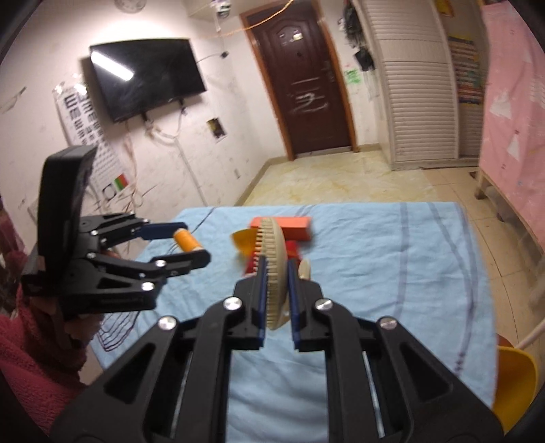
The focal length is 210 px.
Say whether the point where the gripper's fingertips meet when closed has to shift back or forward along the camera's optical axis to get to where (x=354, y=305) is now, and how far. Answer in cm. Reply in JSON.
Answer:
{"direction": "forward", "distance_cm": 5.6}

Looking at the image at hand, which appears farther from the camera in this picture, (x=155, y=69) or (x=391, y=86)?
(x=391, y=86)

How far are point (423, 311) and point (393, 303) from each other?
3.4cm

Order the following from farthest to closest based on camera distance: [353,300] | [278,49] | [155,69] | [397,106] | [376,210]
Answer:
[278,49], [397,106], [155,69], [376,210], [353,300]

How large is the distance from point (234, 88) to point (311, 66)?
909 millimetres

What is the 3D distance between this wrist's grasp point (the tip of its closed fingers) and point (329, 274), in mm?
119

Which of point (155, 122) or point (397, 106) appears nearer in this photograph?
point (155, 122)

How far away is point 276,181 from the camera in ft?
7.472

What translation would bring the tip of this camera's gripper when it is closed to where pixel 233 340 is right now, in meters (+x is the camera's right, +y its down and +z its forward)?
(-0.016, 0.009, -0.063)

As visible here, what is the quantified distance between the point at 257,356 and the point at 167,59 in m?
1.711

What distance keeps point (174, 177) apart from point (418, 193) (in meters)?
1.823

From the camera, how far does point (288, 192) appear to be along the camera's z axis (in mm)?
1995

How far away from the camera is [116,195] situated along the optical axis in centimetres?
86.1

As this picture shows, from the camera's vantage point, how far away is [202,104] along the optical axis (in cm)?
154.7

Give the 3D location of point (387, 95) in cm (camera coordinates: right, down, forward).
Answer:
(92.9, -99.3, 135.9)

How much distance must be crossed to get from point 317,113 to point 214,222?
2.284m

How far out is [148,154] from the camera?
1.070 metres

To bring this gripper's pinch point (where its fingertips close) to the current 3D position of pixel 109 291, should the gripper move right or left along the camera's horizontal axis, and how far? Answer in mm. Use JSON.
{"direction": "left", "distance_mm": 108}

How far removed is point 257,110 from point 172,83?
134.1 centimetres

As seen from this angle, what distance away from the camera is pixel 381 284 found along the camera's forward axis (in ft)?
0.631

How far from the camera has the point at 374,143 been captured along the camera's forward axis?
87.43 inches

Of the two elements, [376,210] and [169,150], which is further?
[169,150]

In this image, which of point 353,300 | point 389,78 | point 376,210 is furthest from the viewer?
point 389,78

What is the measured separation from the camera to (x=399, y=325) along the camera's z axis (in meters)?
0.059

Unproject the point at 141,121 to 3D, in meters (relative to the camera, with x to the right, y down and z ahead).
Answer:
(-0.820, -0.570, 1.000)

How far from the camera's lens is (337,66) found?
5.834 ft

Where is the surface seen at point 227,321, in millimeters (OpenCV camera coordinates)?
(-18, 39, 69)
